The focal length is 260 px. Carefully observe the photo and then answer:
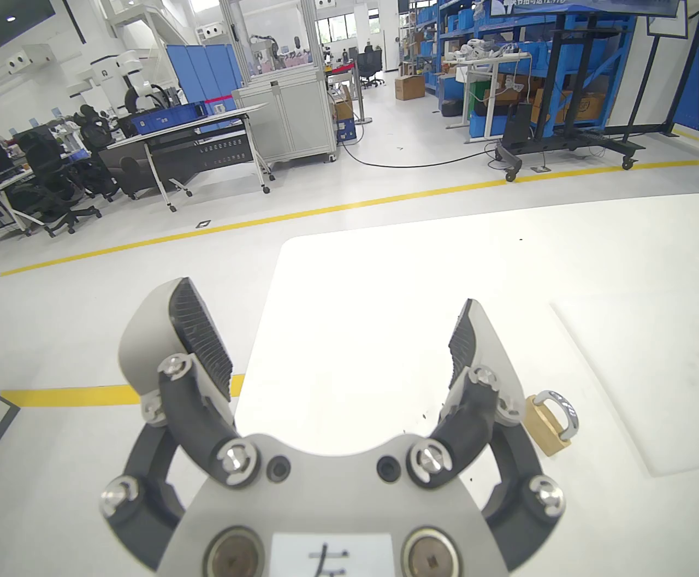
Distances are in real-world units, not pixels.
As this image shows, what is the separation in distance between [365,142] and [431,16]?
2.735 metres

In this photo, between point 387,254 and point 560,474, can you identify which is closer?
point 560,474

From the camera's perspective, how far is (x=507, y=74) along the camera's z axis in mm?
2356

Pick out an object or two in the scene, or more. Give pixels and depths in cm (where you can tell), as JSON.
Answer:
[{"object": "polished silvery shackle", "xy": [568, 410]}, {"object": "lock", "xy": [546, 430], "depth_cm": 21.2}]

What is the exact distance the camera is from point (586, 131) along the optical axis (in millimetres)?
1980

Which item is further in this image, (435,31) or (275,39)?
(435,31)

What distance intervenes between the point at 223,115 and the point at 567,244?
109.25 inches

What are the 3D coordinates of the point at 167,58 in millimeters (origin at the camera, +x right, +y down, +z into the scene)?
(-3483, -4597, 4833)

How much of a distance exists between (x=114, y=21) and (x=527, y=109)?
7855 millimetres

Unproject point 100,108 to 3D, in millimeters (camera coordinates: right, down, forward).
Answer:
(-2932, -2180, 2895)

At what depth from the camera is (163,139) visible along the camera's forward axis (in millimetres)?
2432

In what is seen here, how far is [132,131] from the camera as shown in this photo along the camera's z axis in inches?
111.24

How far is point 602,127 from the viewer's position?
204.6cm

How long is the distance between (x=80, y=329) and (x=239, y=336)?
3.906 feet

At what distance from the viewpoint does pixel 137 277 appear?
1.894 metres

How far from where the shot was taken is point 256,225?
213.1 centimetres

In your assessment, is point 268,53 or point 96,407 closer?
point 96,407

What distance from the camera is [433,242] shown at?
44.2cm
